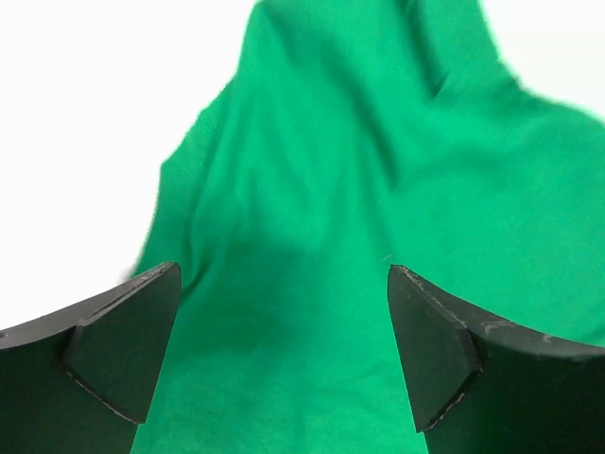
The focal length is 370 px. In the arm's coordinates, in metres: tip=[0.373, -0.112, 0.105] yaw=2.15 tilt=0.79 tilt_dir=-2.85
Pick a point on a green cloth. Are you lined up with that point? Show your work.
Green cloth: at (371, 141)
Going straight down, the gripper lands at: (248, 239)
Error right in the image ≈ 0.080 m
Error up in the image ≈ 0.062 m
Image right, in the arm's axes = (cos(yaw), sin(yaw)) = (cos(2.15), sin(2.15)) = (-0.547, 0.837)
Image up, in the arm's axes = (-sin(yaw), cos(yaw)) = (-0.837, -0.547)
Move = error right × image right + error up × image up = 0.080 × (-0.547, 0.837) + 0.062 × (-0.837, -0.547) = (-0.096, 0.033) m
Target = tip + move = (0.373, -0.112) + (-0.096, 0.033) = (0.277, -0.079) m
Length of the move = √((-0.096)² + 0.033²) = 0.102 m
Lined up (within 0.02 m)? 0.102 ≥ 0.02, so no
